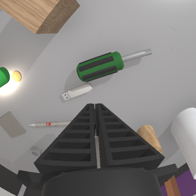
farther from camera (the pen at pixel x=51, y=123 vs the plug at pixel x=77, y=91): The pen
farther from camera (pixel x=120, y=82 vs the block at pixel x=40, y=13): Pixel x=120, y=82
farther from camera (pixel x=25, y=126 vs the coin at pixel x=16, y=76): Pixel x=25, y=126
